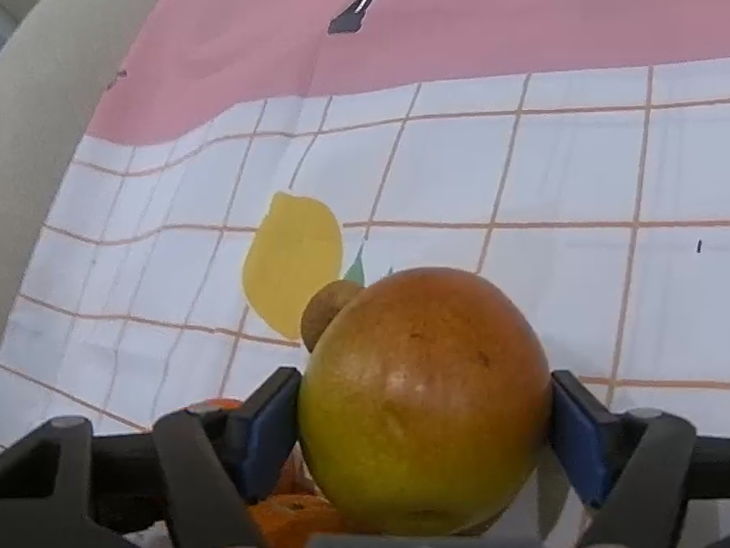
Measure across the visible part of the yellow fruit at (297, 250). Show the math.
Actual size ~ 5.2 cm
Edge pixels: (264, 320), (321, 202)
Size in the image = sqrt((321 - 264)**2 + (320 - 202)**2) = 131 px
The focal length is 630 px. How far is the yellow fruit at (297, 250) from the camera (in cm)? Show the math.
Depth = focal length * actual size / size in the image = 630 * 5.2 / 131 = 25.0 cm
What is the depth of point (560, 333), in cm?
17.5
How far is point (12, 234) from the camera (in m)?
0.35
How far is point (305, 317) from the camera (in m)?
0.20
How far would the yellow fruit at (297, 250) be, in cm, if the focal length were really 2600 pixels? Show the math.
Depth = focal length * actual size / size in the image = 2600 * 5.2 / 131 = 103.2 cm
